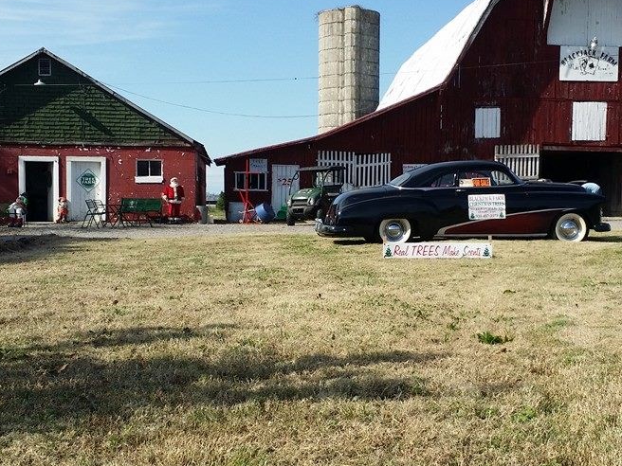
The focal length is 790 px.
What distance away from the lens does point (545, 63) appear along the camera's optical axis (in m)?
27.0

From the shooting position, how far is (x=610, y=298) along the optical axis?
7.53 meters

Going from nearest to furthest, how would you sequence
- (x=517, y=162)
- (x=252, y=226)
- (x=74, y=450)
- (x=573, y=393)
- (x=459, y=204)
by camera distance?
1. (x=74, y=450)
2. (x=573, y=393)
3. (x=459, y=204)
4. (x=252, y=226)
5. (x=517, y=162)

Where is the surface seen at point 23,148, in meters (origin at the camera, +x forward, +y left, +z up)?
(26.61, 9.48, 2.80)

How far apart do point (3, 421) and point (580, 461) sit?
9.14 ft

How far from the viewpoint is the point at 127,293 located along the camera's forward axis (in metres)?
8.55

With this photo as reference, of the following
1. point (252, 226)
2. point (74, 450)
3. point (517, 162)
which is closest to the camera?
point (74, 450)

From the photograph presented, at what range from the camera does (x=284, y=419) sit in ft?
13.0

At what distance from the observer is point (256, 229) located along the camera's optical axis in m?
21.3

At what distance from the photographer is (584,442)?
140 inches

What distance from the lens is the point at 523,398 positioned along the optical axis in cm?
426

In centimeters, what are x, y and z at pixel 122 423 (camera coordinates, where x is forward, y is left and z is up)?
(395, 93, -94)

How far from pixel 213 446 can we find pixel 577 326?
368cm

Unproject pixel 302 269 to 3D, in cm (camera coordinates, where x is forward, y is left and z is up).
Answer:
(1048, 10, -48)

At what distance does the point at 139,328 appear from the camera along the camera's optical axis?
257 inches

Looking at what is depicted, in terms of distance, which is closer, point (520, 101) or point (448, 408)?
point (448, 408)

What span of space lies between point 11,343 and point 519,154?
23.6 m

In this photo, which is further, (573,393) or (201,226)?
(201,226)

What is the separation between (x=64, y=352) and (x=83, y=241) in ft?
37.7

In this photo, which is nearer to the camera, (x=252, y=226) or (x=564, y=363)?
(x=564, y=363)

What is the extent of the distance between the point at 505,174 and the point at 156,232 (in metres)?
9.99

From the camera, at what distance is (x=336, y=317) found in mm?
6756

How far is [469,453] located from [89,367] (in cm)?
271
